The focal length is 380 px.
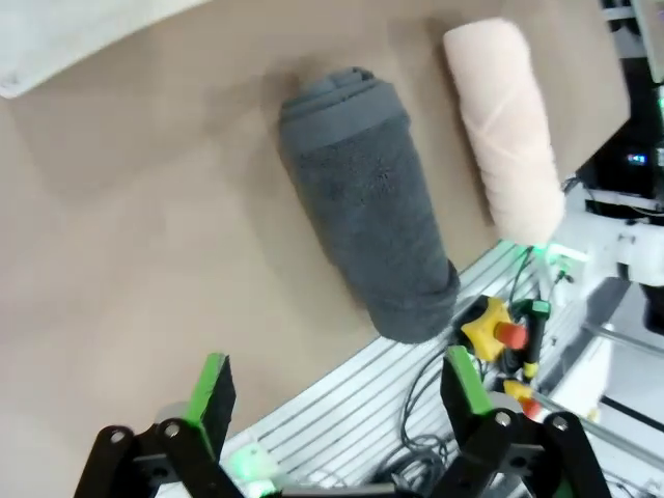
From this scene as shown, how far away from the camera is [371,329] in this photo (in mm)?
329

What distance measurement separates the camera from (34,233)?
0.192 metres

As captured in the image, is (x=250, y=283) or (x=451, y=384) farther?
(x=250, y=283)

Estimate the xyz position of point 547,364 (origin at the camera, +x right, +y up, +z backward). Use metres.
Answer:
(0.519, -0.264, -0.779)

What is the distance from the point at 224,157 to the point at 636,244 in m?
0.661

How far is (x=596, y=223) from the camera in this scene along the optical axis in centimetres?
59.1

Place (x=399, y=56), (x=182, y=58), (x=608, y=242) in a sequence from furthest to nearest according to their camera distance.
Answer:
(x=608, y=242) → (x=399, y=56) → (x=182, y=58)

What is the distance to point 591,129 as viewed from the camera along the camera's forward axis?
46.5 cm

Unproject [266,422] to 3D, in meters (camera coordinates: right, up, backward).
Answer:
(-0.085, -0.219, -0.453)

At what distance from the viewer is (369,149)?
217 mm

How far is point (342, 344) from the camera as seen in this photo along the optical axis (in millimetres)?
317

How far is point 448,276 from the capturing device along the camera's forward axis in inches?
10.65

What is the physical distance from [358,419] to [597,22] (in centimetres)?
80.4

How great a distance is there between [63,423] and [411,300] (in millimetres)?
281

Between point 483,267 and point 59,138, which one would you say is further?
point 483,267

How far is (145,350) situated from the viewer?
0.241 meters

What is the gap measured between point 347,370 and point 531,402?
0.404 metres

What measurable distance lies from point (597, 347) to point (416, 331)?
883 millimetres

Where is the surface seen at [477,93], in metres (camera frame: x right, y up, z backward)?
(0.127, 0.140, -0.290)

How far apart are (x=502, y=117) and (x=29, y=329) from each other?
1.329 ft

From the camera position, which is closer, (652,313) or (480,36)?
(480,36)

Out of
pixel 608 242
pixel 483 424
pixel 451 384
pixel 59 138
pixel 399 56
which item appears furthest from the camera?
pixel 608 242

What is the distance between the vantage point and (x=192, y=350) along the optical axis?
0.257 meters
